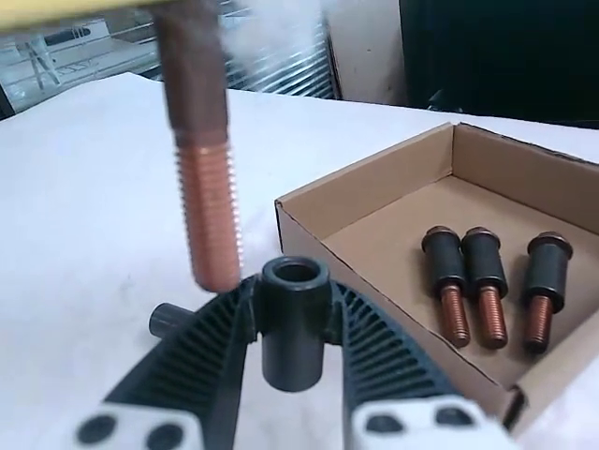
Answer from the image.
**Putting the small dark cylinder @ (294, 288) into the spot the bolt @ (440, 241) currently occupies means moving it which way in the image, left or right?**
right

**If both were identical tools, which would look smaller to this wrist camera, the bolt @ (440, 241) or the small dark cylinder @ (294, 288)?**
the bolt

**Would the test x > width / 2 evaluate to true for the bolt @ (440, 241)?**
yes

